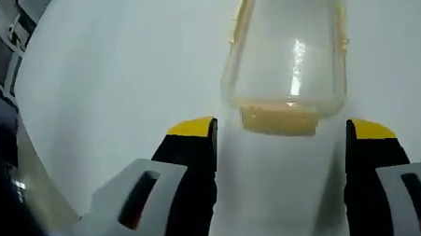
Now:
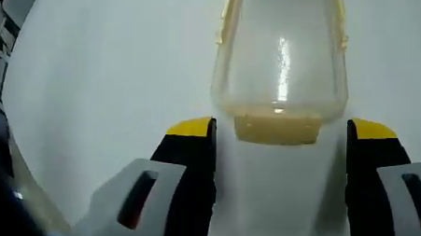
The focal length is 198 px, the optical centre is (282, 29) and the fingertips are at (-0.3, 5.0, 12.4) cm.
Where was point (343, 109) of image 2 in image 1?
[342, 106]
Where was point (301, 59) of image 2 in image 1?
[305, 58]
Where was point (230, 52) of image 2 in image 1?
[241, 50]
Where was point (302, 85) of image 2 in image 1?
[305, 82]
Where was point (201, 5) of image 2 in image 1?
[215, 7]
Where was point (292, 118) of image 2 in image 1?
[293, 111]
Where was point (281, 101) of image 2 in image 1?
[284, 96]
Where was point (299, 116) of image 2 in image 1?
[299, 109]
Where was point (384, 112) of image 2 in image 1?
[385, 113]
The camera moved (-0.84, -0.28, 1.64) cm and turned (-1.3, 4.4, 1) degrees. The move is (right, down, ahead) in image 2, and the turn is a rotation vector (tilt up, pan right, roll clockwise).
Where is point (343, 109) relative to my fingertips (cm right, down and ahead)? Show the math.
Same point in image 1: (342, 106)
Lens distortion: too large to triangulate
Depth by eye ≈ 14.7 cm
Right of the camera ≈ 5.1 cm
Down from the camera ≈ 6.6 cm
From the fingertips = (right, down, depth) - fingertips = (5.1, 6.6, 14.7) - (-0.3, 5.0, 12.4) = (5.4, 1.6, 2.3) cm
Is that point where the fingertips would close? no
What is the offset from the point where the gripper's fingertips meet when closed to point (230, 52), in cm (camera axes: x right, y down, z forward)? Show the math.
Same point in image 1: (241, 50)
Lens distortion: small
With the camera's turn undone = (241, 50) rotated by (1.3, -4.4, -1) degrees = (225, 47)
Disparity in x = 225 - 230 = -5 px, too small to triangulate
Depth by eye ≈ 17.6 cm
Right of the camera = (x - centre x) · depth / focal length = (230 - 282) · 17.6 / 198 = -4.6 cm
Down from the camera = (y - centre y) · depth / focal length = (52 - 29) · 17.6 / 198 = 2.0 cm
From the fingertips = (right, down, depth) - fingertips = (-4.6, 2.0, 17.6) - (-0.3, 5.0, 12.4) = (-4.3, -3.0, 5.2) cm
Is that point where the fingertips would close? no
